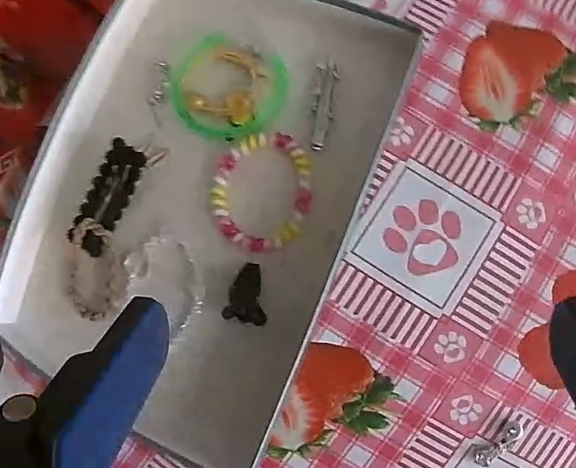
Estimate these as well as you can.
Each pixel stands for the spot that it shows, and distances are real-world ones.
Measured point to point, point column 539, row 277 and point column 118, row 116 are 30.1 centimetres apart.
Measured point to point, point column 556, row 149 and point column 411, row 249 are 11.4 centimetres apart.
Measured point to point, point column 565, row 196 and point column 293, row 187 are 17.1 centimetres apart.
